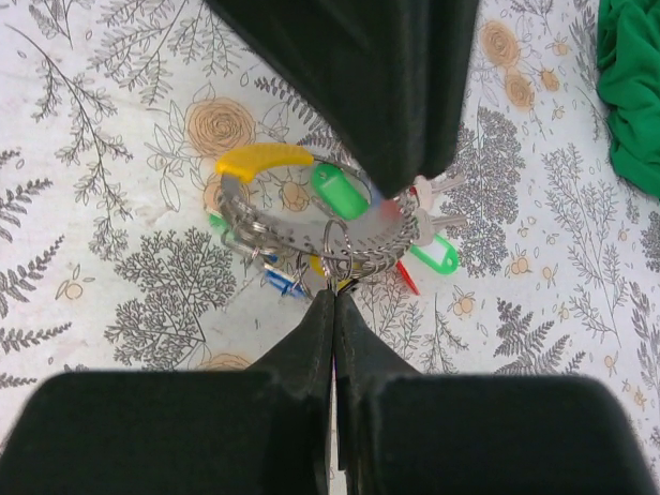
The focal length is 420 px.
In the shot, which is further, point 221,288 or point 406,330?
point 406,330

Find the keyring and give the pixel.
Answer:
(271, 230)

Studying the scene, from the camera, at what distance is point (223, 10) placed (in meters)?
0.11

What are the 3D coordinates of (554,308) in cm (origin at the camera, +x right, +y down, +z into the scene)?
(16.7, 4.5, 30.7)

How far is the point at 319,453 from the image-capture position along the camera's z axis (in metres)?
0.06

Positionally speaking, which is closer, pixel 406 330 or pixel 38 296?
pixel 38 296

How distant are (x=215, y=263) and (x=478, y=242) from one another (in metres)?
0.18

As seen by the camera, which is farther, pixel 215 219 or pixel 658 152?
pixel 658 152

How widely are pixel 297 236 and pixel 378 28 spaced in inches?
3.57

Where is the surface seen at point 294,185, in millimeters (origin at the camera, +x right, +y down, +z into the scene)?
(-21, -37, 252)

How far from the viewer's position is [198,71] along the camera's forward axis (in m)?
0.24

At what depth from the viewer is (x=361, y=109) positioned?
0.10 m

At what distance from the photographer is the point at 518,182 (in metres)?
0.31

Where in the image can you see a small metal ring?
[333,246]

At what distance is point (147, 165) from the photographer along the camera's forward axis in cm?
22.6

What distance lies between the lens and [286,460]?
47 mm

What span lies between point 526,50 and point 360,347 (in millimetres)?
345

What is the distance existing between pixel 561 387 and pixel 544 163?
33.9 centimetres

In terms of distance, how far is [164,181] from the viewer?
227mm
